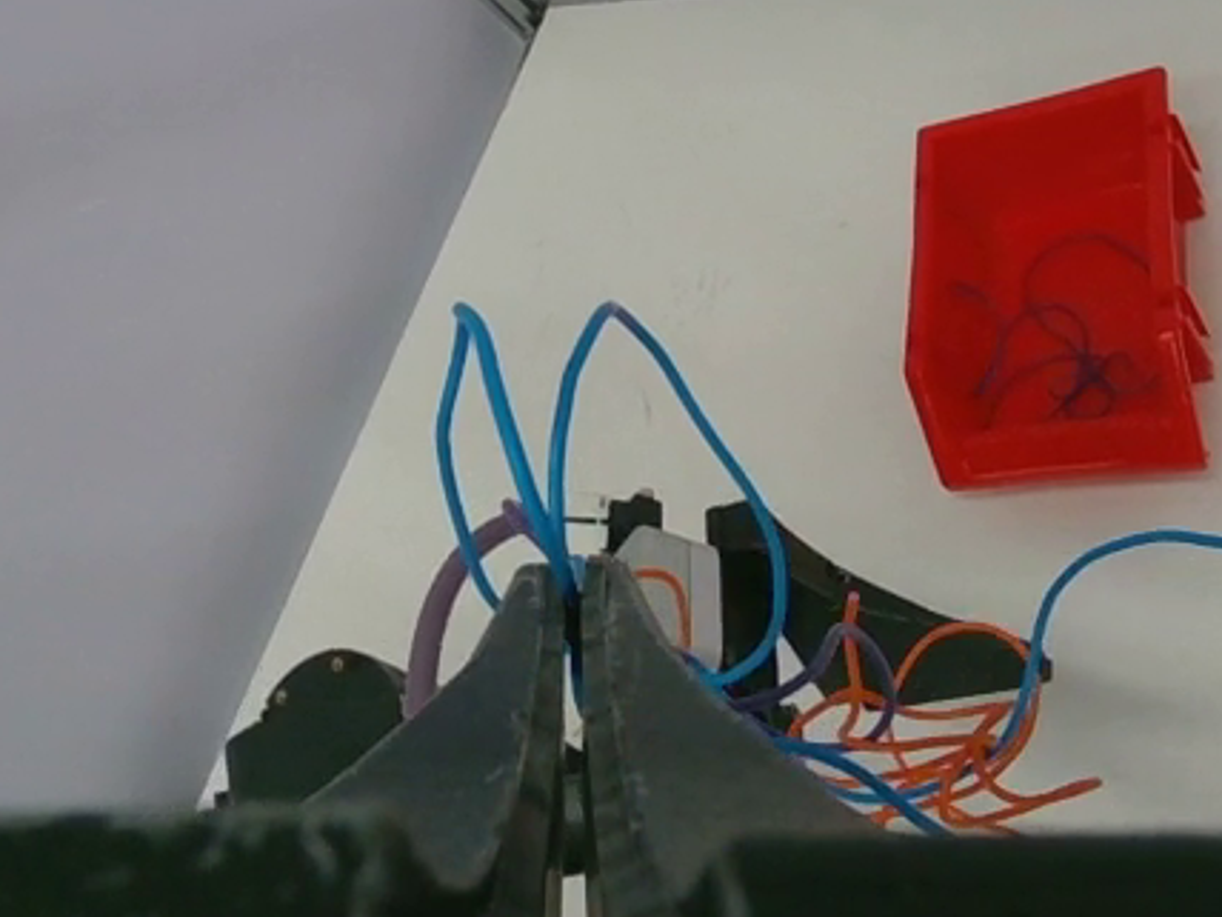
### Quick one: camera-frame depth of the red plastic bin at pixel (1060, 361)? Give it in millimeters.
617 mm.

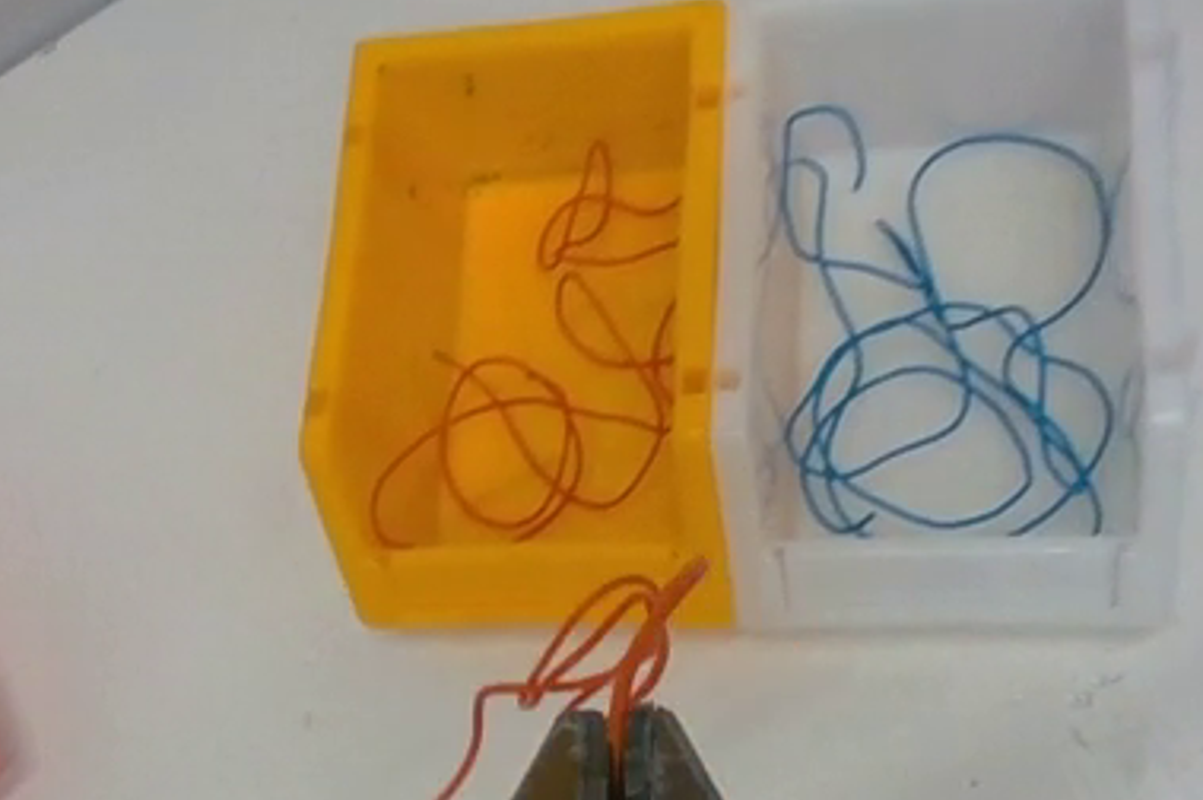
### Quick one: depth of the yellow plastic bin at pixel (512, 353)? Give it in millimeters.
473 mm.

